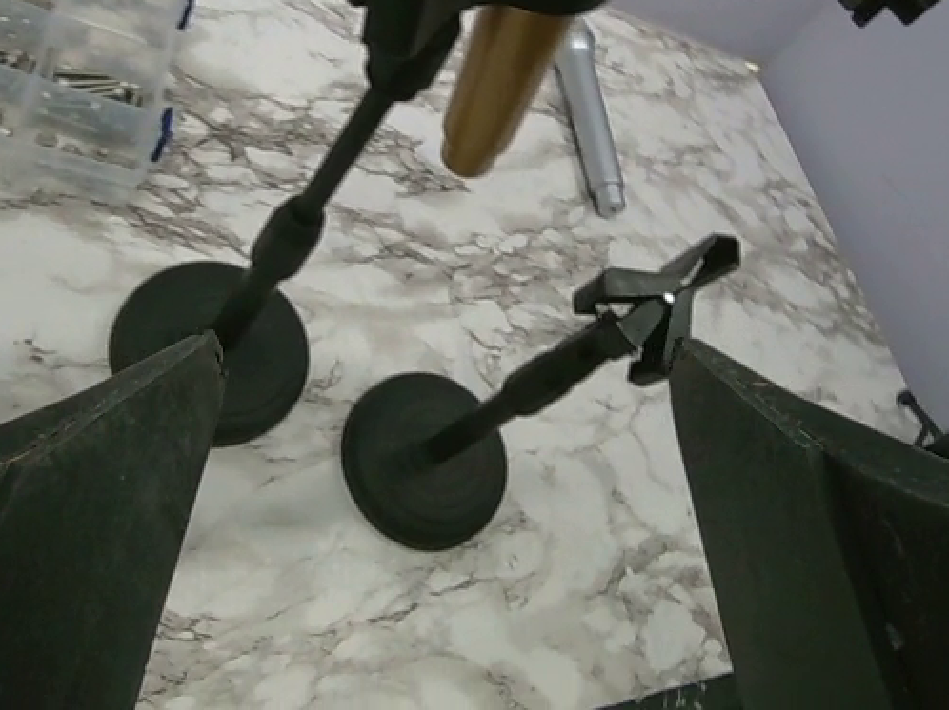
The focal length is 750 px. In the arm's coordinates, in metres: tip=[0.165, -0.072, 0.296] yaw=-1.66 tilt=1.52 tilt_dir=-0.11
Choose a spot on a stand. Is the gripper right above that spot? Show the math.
Stand: at (425, 463)
Spot straight below the gripper: (152, 615)
Offset right in the picture ≈ 0.131 m
Offset up in the picture ≈ 0.096 m
Picture right, in the arm's axes = (cos(yaw), sin(yaw)) = (cos(-1.66), sin(-1.66)) = (-0.089, -0.996)
Picture up, in the arm's axes = (-sin(yaw), cos(yaw)) = (0.996, -0.089)
Move = offset right · picture right + offset up · picture up = 0.131 · (-0.089, -0.996) + 0.096 · (0.996, -0.089) = (0.084, -0.139) m
New position = tip + move = (0.165, -0.072) + (0.084, -0.139) = (0.249, -0.211) m
Length of the move = √(0.084² + (-0.139)²) = 0.162 m
Lined up (within 0.02 m)? 0.162 ≥ 0.02, so no
